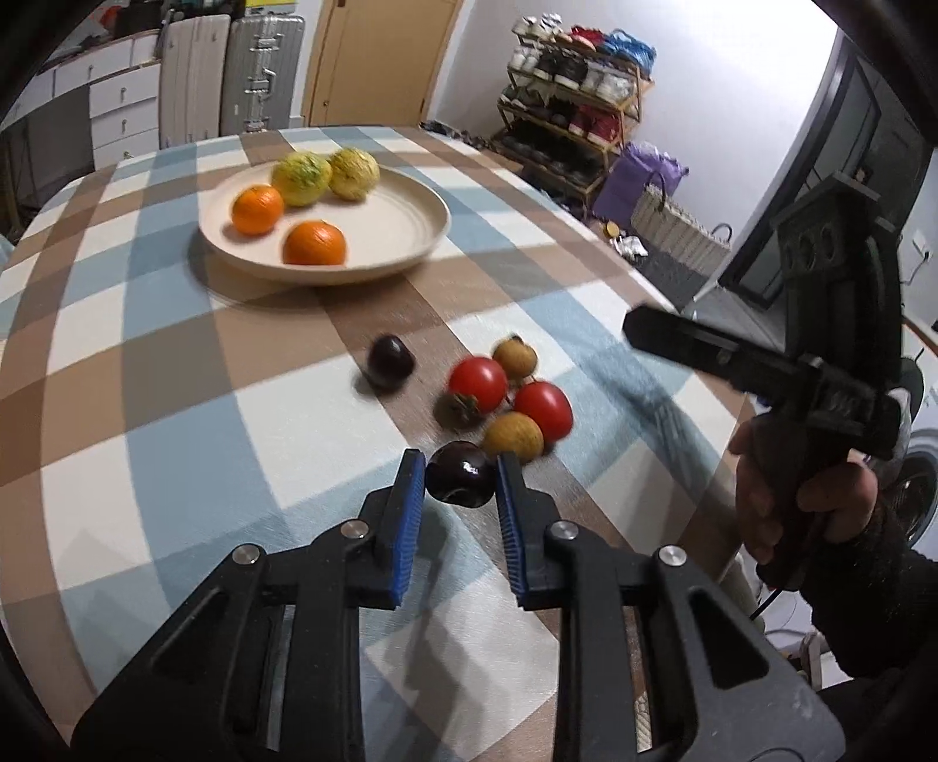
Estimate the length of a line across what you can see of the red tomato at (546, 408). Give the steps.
Real size ≈ 3.8 cm
Opposite edges: (523, 386), (570, 431)
Size in the image = √((570 − 523)² + (431 − 386)²) = 65 px
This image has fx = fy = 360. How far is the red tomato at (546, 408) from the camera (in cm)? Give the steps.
Depth = focal length × real size / size in the image = 360 × 3.8 / 65 = 21.0 cm
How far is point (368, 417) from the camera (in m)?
0.193
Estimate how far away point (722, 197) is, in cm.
131.9
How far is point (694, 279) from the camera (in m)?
1.155
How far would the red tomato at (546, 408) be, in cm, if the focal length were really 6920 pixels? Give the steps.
Depth = focal length × real size / size in the image = 6920 × 3.8 / 65 = 404.6 cm
